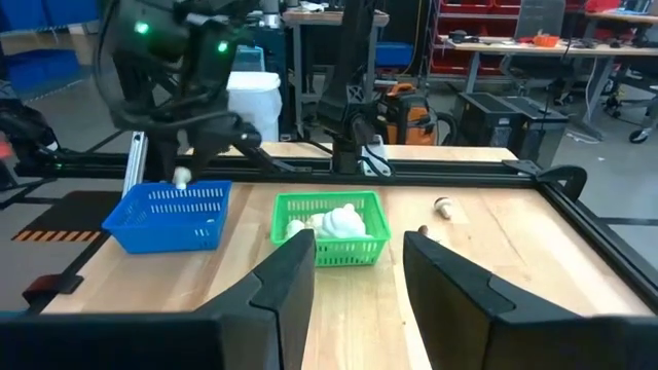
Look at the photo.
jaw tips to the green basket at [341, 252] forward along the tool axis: 0.28 m
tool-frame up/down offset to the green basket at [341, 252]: 0.18 m down
